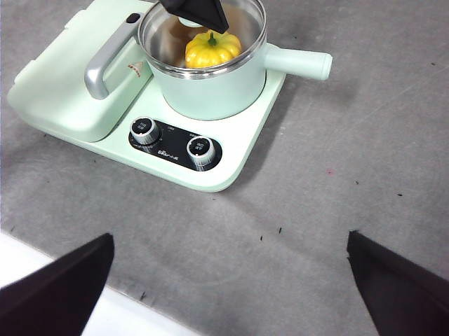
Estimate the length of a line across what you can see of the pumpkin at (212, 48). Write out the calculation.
True span ~ 7.5 cm
Endpoints: (185, 52), (240, 44)
Apparent span = sqrt((240 - 185)**2 + (52 - 44)**2) = 56 px
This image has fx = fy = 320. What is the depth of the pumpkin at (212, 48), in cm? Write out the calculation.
Depth = focal length * true span / apparent span = 320 * 7.5 / 56 = 42.9 cm
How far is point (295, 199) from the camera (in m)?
0.421
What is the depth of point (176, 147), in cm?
41.4
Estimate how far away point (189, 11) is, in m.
0.359
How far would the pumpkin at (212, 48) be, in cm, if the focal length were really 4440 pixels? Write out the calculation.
Depth = focal length * true span / apparent span = 4440 * 7.5 / 56 = 594.6 cm
